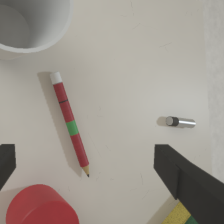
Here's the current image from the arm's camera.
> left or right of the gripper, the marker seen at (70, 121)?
Left.
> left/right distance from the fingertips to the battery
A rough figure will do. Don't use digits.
Fourteen centimetres to the right.
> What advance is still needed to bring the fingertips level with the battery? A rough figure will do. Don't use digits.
Seventeen centimetres.
